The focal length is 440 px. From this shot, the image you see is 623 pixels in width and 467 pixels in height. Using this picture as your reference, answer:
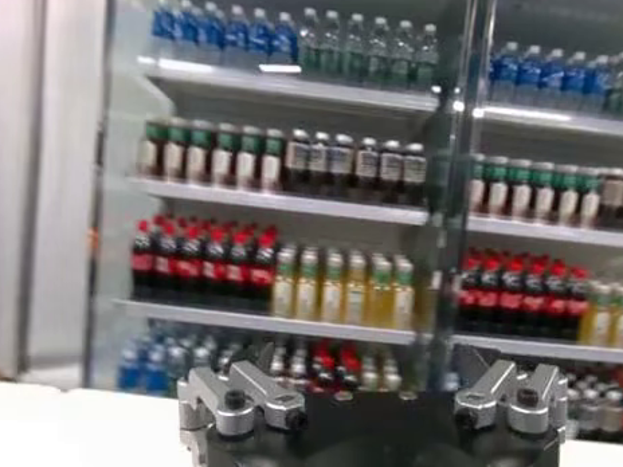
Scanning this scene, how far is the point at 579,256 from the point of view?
1.604 meters

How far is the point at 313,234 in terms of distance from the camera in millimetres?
1599

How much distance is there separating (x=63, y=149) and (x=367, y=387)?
156.0 centimetres

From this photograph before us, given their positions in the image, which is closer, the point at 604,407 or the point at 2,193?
the point at 604,407

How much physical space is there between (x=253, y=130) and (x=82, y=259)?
1095mm

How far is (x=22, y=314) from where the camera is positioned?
1.955 m

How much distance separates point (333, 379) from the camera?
1.326m

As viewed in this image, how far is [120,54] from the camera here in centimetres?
123.8

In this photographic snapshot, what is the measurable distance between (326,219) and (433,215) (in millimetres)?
441

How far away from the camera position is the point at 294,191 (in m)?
1.341

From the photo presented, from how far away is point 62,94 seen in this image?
6.198ft

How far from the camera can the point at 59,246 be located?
193.9 cm

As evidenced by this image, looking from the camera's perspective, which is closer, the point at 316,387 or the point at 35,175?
the point at 316,387

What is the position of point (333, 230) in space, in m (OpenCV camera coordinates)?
(0.083, -0.011, 1.599)

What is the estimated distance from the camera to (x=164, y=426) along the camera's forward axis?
1.832ft

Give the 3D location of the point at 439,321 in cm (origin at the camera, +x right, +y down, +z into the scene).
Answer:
(36.0, 24.6, 120.6)

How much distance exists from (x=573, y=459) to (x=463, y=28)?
109.2cm

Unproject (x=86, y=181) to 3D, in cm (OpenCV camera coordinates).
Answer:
(-93.6, -21.5, 191.3)

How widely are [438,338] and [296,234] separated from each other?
63.5 centimetres

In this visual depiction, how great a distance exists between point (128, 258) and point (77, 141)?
0.836m

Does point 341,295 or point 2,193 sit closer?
point 341,295
